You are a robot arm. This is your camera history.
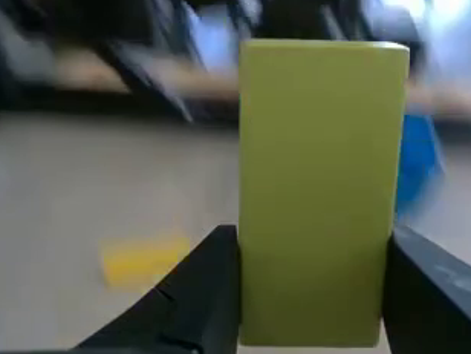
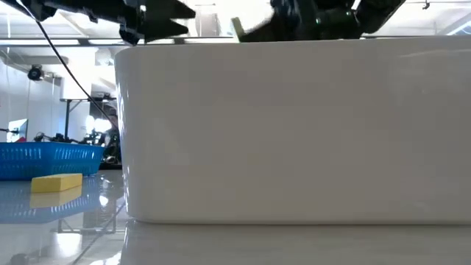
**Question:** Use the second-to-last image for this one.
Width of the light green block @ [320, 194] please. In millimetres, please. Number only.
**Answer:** 28

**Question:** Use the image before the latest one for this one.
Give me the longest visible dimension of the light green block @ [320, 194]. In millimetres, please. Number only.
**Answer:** 57

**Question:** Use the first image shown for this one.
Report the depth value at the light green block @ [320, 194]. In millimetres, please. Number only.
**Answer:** 88

